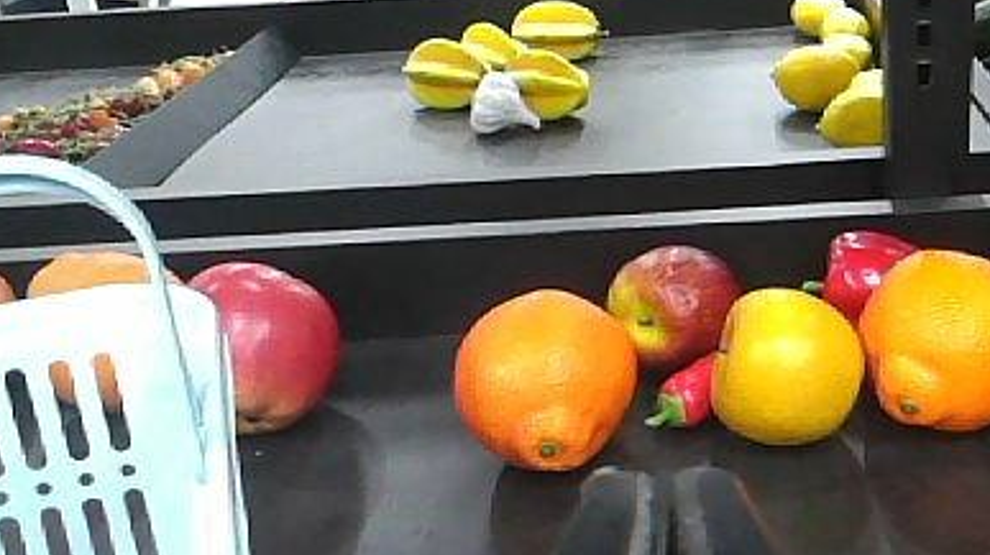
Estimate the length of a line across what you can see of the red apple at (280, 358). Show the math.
True size: about 9.2 cm
Edge pixels: (250, 262), (300, 418)
Size in pixels = sqrt((300 - 250)^2 + (418 - 262)^2) = 164 px
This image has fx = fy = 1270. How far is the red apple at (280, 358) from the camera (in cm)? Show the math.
Depth = focal length * true size / size in pixels = 1270 * 9.2 / 164 = 71.2 cm
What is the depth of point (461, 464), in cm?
68.6
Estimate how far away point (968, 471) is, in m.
0.643
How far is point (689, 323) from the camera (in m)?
0.721
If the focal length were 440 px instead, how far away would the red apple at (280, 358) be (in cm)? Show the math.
Depth = focal length * true size / size in pixels = 440 * 9.2 / 164 = 24.7 cm
